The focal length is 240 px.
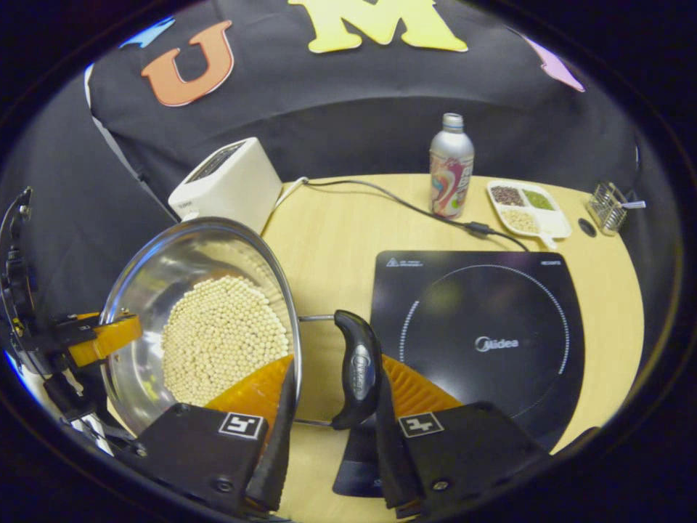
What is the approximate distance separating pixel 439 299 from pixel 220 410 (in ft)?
0.75

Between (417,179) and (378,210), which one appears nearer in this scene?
(378,210)

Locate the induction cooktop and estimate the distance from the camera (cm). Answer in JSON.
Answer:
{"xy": [479, 327], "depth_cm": 20.4}

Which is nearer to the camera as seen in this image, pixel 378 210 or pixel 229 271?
pixel 229 271

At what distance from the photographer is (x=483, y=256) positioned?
25.4 centimetres

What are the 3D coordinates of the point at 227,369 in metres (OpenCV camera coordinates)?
(-0.111, 0.114, 0.174)

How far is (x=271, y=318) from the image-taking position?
7.82 inches

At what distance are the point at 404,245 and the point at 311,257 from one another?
5.80 inches

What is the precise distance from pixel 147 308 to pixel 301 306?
0.703 ft

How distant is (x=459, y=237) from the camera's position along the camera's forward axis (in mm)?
343

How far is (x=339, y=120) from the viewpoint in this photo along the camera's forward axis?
458 mm

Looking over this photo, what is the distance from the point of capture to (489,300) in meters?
0.22

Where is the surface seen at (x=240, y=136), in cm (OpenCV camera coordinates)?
(-28.1, -38.8, 49.3)

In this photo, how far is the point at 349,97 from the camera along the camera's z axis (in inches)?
15.77

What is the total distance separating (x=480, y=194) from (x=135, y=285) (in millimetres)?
580

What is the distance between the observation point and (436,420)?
0.06 metres

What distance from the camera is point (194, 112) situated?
1.324 ft

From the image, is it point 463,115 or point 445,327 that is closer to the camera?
point 445,327
